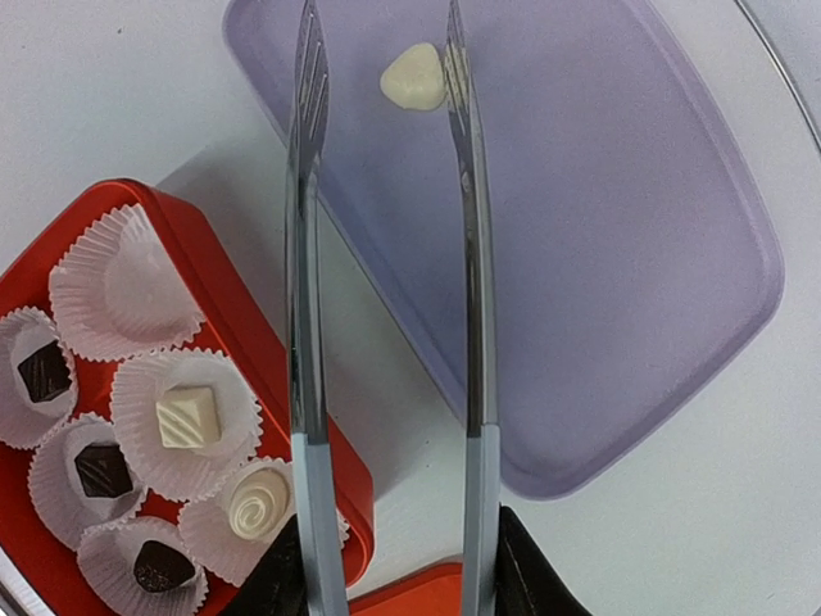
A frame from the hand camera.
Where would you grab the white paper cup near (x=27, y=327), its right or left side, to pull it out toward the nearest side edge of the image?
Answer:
left
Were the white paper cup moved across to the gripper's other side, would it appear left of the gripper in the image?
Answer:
no
